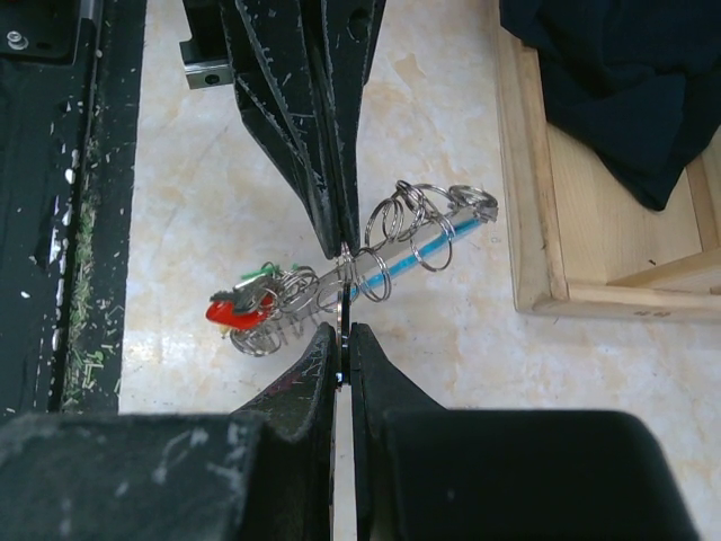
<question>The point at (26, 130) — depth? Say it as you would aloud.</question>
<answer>Thirty-four centimetres</answer>
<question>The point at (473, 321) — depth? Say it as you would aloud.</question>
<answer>Thirty-eight centimetres</answer>
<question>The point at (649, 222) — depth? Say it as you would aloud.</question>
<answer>Forty-five centimetres</answer>
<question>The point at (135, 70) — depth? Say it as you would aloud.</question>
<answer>Thirty-eight centimetres</answer>
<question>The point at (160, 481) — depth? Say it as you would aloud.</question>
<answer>Four centimetres</answer>
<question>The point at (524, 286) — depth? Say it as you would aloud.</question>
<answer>Thirty-eight centimetres</answer>
